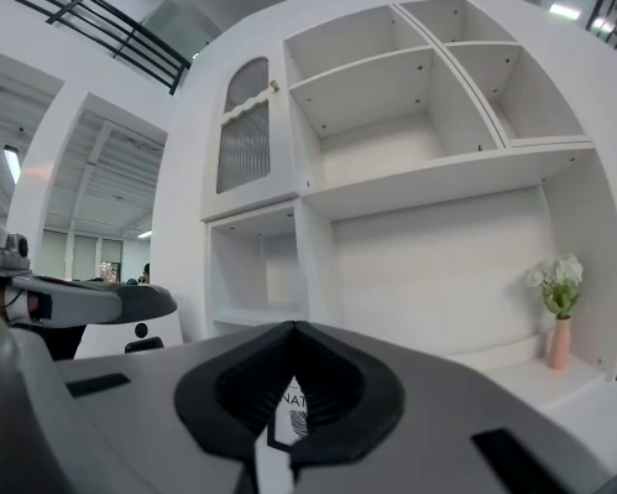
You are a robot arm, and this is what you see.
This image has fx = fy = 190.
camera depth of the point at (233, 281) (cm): 52
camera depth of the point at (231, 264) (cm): 53
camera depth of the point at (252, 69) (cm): 47
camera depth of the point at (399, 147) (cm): 52
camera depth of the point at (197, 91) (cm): 116
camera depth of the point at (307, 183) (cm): 42
